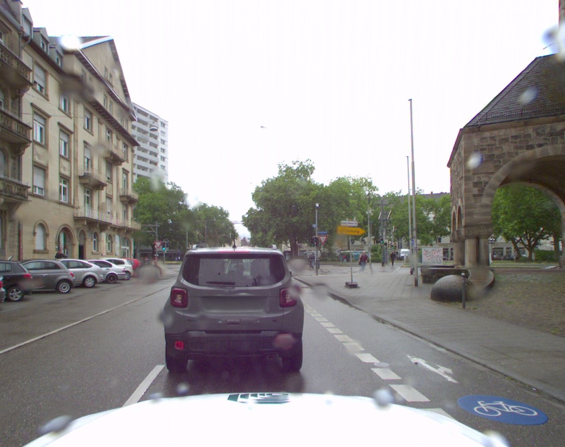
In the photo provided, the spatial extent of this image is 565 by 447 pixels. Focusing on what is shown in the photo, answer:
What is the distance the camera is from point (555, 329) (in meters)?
7.49

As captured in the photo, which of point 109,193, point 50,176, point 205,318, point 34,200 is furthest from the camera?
point 109,193

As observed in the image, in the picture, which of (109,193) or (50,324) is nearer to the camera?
(50,324)

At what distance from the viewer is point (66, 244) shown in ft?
95.0

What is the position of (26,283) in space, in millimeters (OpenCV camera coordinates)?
(-9543, 2181, 12899)

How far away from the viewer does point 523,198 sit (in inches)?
2406

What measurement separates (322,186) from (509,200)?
30.0 m

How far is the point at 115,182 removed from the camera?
1554 inches

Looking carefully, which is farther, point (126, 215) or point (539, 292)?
point (126, 215)

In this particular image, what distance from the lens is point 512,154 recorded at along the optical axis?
54.6 ft

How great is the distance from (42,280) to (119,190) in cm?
2694

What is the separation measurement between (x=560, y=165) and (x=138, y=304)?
63.1ft

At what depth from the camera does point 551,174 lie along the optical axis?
19.9m

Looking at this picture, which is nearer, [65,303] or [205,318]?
[205,318]

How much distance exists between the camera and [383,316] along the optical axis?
944cm

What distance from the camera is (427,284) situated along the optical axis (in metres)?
16.6

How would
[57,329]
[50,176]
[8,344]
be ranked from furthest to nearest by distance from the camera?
[50,176] → [57,329] → [8,344]

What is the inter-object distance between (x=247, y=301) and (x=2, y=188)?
69.2ft

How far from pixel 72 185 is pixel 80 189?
156 centimetres

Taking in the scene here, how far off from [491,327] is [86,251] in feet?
106

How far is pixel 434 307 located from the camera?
33.7ft

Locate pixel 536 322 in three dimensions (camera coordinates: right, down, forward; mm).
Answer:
(5325, 2101, 8248)

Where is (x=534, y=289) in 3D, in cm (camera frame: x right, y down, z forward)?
(778, 208, 1219)
